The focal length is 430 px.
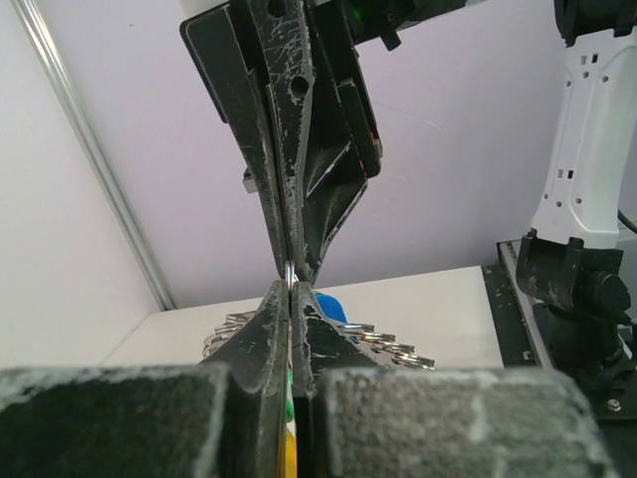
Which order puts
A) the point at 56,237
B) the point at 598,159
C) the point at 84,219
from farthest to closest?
1. the point at 84,219
2. the point at 56,237
3. the point at 598,159

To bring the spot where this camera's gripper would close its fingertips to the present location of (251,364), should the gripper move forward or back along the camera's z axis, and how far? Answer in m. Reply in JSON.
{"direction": "back", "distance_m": 0.071}

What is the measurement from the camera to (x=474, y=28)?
66.1 cm

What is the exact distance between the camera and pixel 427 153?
2.463 ft

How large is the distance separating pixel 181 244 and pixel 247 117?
80.4cm

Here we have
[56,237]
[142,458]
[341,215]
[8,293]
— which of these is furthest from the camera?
[56,237]

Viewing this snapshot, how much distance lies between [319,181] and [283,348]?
11.3 cm

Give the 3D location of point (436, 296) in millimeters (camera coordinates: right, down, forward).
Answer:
(187, 91, 693)

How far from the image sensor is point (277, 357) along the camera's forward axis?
0.272 feet

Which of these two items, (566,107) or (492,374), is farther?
(566,107)

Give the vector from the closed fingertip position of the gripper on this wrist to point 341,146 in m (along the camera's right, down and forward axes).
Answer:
(0.021, -0.062, 0.058)

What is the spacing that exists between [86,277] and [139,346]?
0.556 feet

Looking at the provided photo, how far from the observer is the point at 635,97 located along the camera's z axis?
385mm

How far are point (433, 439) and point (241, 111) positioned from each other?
0.566 feet

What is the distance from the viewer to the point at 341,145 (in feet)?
0.678

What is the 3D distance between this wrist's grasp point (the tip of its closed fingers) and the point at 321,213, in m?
0.053

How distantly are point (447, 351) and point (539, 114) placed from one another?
0.407 metres

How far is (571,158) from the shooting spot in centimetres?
41.2

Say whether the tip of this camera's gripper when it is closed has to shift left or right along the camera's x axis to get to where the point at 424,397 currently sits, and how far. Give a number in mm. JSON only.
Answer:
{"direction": "right", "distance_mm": 18}

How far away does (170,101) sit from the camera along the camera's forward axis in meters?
0.810

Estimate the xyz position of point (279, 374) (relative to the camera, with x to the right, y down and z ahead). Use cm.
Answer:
(-0.7, 2.3, 7.3)

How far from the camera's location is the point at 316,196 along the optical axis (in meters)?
0.192

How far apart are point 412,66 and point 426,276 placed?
351 millimetres

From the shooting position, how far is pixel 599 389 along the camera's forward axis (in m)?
0.430

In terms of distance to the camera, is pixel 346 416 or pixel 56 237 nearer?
pixel 346 416

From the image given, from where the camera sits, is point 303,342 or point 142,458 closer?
point 142,458

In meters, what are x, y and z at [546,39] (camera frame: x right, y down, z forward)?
(0.337, -0.295, 0.649)
